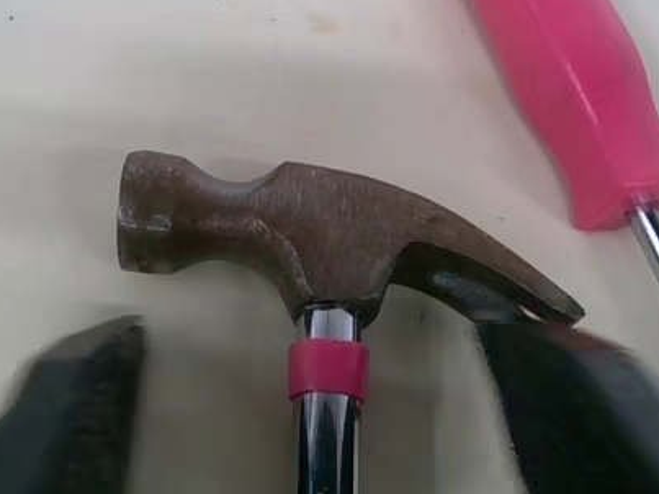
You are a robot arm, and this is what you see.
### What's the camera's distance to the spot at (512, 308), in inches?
4.2 inches

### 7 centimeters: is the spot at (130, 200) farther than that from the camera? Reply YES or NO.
YES

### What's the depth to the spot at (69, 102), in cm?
12.0 centimeters

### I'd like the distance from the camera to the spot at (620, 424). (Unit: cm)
6.9 centimeters

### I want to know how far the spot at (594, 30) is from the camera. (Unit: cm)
12.8 centimeters

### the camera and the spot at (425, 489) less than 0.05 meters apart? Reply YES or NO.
NO

